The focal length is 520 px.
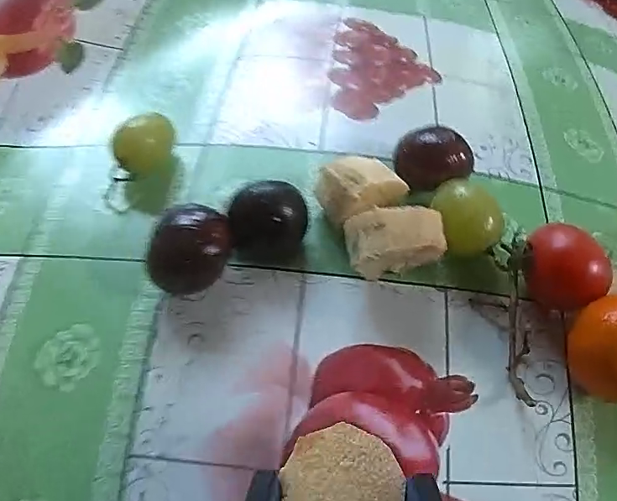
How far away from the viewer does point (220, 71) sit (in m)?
0.242

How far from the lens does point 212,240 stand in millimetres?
157

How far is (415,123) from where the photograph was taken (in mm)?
227

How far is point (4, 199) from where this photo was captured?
0.194 metres

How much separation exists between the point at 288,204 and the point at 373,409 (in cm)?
7.1

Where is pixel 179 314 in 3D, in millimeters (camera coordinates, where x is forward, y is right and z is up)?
(166, -43, -20)

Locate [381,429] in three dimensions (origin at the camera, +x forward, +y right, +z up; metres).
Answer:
(0.147, 0.022, -0.053)

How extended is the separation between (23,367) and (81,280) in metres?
0.037

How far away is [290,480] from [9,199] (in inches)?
6.59

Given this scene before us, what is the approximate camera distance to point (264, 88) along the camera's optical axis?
0.235 meters

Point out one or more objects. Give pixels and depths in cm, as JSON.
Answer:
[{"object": "dry stem", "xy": [514, 352], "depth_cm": 16.3}, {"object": "round beige banana slice", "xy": [343, 490], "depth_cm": 10.8}]

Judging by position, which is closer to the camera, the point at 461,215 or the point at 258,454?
the point at 258,454

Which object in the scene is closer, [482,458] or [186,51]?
[482,458]

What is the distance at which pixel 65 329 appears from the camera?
0.161 meters

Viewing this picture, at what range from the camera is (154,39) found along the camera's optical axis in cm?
25.3

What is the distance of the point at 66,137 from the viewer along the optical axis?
0.703ft

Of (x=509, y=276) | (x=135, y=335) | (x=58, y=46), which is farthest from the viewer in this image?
(x=58, y=46)

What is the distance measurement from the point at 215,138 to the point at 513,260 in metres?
0.129
